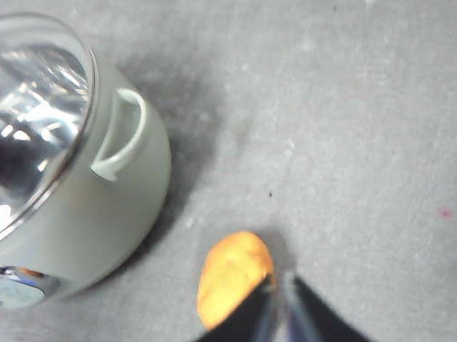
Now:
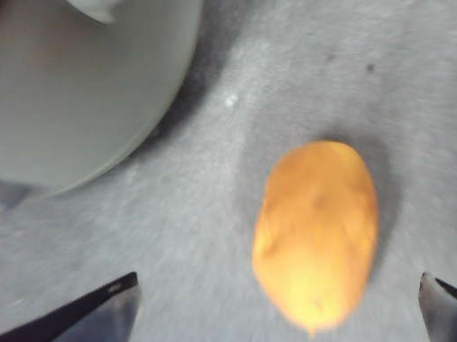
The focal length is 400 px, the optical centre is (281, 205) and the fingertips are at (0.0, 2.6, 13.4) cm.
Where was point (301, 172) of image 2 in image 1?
[224, 249]
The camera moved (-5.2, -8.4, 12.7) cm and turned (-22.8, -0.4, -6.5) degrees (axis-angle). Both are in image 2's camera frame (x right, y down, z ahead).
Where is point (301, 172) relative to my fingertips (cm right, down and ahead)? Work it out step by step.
In image 1: (224, 249)
Lens distortion: small
With the camera's turn undone = (224, 249) rotated by (22.8, 0.4, 6.5) degrees = (229, 80)
Disparity in y = 80 - 172 = -92 px
Pixels from centre = 80 - 205 = -125 px
Depth = (focal length * move down - pixels from centre * move ahead) / disparity = (400 * (-8.4) - (-125) * 12.7) / (-92) = (-3360 - (-1587.5)) / (-92) = -1772.5 / (-92) = 19.3 cm
Right of the camera = (x - centre x) * depth / focal length = (301 - 281) * 19.3 / 400 = 1.0 cm
Down from the camera = (y - centre y) * depth / focal length = (172 - 205) * 19.3 / 400 = -1.6 cm
From the fingertips = (right, down, depth) - fingertips = (1.0, -1.6, 19.3) - (0.0, 2.6, 13.4) = (1.0, -4.2, 5.9) cm
Would the fingertips close on that exact spot? no
